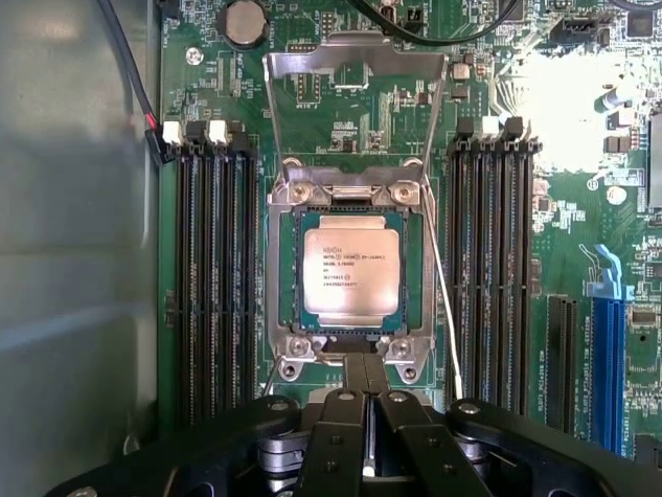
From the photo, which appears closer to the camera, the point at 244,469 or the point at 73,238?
the point at 244,469

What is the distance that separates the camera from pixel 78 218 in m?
0.142

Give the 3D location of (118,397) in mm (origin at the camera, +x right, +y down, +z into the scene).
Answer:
(-90, 63, 173)

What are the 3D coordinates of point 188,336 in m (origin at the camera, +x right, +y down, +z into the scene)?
(-0.067, 0.041, 0.193)

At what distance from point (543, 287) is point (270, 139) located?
0.144 m

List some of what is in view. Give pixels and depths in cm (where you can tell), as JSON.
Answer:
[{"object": "cpu", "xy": [350, 272], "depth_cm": 18.5}, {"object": "motherboard socket", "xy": [281, 312], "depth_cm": 19.2}, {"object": "thin wire lever", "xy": [447, 305]}]

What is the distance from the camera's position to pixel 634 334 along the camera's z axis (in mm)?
188

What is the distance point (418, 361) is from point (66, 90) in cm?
17.3

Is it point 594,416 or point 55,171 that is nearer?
point 55,171

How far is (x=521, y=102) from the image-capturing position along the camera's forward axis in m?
0.189

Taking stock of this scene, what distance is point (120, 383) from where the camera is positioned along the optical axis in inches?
6.83

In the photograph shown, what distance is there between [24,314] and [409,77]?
0.176m

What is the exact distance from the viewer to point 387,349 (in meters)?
0.187

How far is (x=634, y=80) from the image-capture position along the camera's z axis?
0.615 ft

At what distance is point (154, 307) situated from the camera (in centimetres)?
19.6

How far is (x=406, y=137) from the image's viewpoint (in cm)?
19.1

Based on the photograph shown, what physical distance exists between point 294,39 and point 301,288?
117 mm

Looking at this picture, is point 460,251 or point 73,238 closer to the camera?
point 73,238
